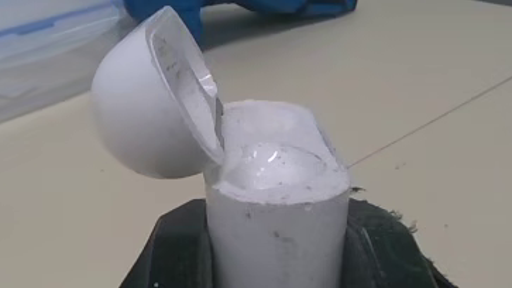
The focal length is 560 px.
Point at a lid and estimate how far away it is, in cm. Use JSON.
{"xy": [158, 109], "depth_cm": 7.1}
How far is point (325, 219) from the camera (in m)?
0.074
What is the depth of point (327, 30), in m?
0.623
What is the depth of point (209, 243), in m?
0.077
